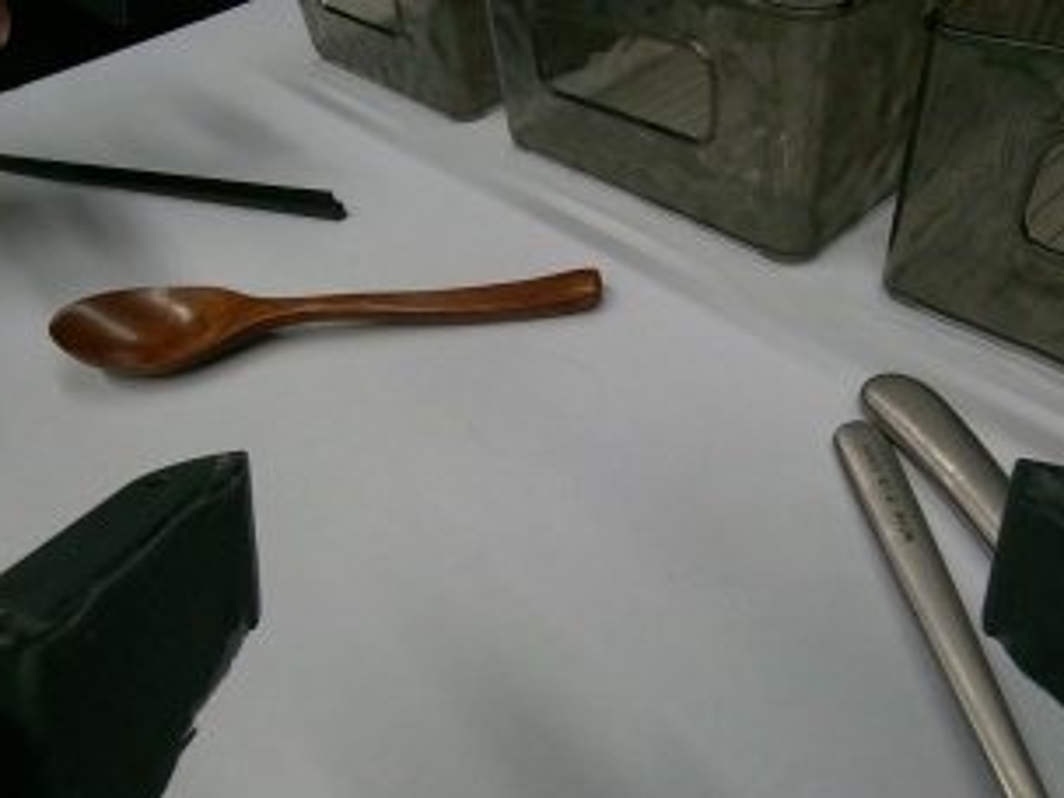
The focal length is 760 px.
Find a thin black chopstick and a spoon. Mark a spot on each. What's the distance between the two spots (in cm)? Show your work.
Thin black chopstick: at (288, 201), depth ≈ 31.3 cm
Spoon: at (131, 330), depth ≈ 24.9 cm
Offset across the image ≈ 6.8 cm
Depth offset = 31.3 − 24.9 = 6.4 cm
Total distance = √(offset across the image² + depth offset²) = √(6.8² + 6.4²) = 9.3 cm
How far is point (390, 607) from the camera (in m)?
0.18
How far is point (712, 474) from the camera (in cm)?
19.0
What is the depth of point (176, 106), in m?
0.42
